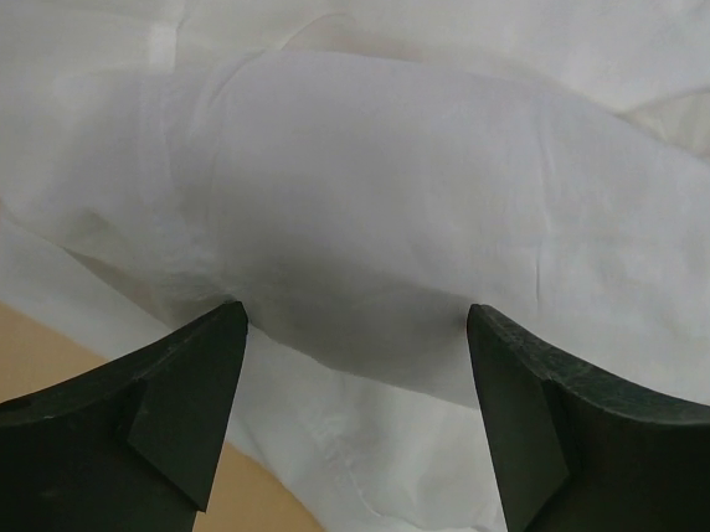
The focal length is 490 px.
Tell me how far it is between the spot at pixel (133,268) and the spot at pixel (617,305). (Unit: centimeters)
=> 16.7 centimeters
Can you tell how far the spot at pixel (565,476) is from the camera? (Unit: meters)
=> 0.076 meters
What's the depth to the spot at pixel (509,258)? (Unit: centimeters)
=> 16.1 centimeters
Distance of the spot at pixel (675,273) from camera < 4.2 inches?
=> no
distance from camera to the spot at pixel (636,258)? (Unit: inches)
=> 6.7 inches
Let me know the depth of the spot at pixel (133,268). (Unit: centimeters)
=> 15.6 centimeters
